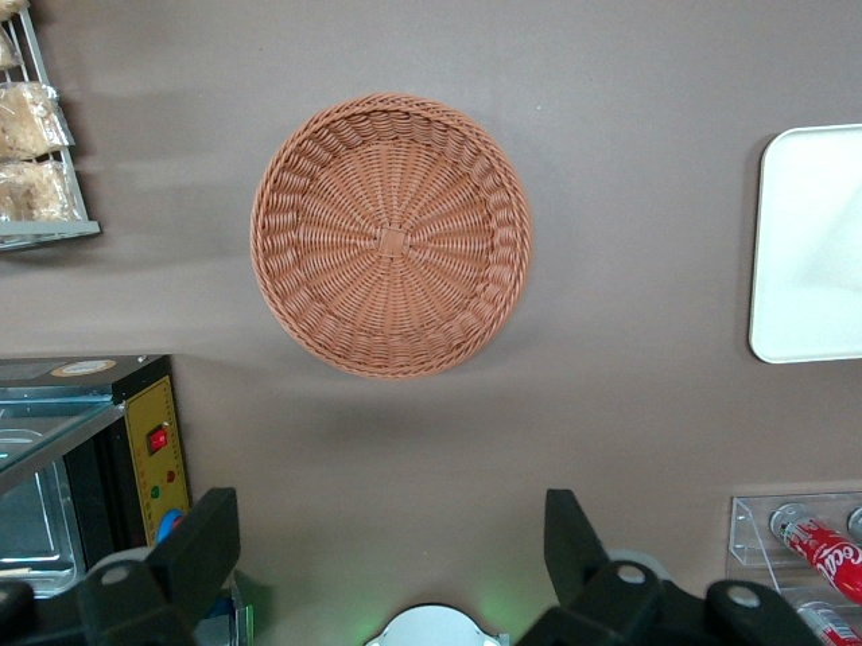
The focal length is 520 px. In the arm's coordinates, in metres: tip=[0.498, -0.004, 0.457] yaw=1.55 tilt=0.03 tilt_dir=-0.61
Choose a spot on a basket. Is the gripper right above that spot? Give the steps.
Basket: pixel (389, 236)
Where the gripper would land: (428, 302)
Offset right in the image ≈ -0.042 m
Offset up in the image ≈ 0.076 m
Image right, in the arm's axes = (cos(yaw), sin(yaw)) = (cos(1.55), sin(1.55)) = (0.021, 1.000)
Image up, in the arm's axes = (-sin(yaw), cos(yaw)) = (-1.000, 0.021)
Move = offset right × image right + offset up × image up = -0.042 × (0.021, 1.000) + 0.076 × (-1.000, 0.021) = (-0.077, -0.040) m
New position = tip + move = (0.498, -0.004) + (-0.077, -0.040) = (0.421, -0.044) m
Distance to move = √((-0.077)² + (-0.040)²) = 0.087 m
Lined up (within 0.02 m)? 0.087 ≥ 0.02, so no
